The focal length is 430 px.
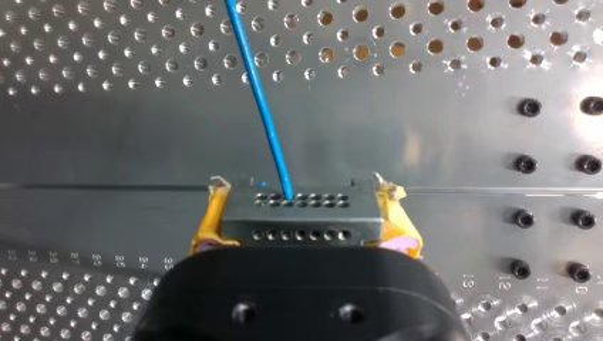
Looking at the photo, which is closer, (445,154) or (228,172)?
(445,154)

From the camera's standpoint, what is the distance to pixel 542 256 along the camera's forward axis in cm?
24.2

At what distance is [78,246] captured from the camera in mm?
331

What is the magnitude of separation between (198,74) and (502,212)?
8.13 inches

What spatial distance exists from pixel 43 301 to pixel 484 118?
1.170 ft

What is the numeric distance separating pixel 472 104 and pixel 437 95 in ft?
0.065

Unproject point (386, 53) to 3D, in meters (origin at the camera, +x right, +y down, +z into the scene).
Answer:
(0.047, -0.074, 0.246)

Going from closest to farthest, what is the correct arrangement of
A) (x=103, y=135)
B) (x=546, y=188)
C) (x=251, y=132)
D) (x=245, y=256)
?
(x=245, y=256) < (x=546, y=188) < (x=251, y=132) < (x=103, y=135)

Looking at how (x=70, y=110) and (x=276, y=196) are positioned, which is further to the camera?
(x=70, y=110)

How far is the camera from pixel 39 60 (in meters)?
0.317

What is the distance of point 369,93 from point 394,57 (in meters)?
0.024

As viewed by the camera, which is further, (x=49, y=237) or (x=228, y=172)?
(x=49, y=237)

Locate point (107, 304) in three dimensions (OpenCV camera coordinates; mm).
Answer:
(-151, 94, 332)

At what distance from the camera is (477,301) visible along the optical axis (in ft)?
0.844

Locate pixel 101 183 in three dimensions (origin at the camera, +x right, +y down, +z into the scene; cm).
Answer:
(-15.0, 0.1, 32.1)

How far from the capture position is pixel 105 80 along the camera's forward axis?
1.001ft

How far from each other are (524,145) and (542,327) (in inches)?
4.17

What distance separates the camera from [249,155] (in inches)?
10.97

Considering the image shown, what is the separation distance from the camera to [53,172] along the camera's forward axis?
0.333 metres

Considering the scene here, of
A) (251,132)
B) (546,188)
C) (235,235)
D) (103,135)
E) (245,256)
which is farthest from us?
(103,135)

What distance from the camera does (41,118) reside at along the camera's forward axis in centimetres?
32.7

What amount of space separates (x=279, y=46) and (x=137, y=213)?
15.7 centimetres

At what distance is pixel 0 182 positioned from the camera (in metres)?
0.350
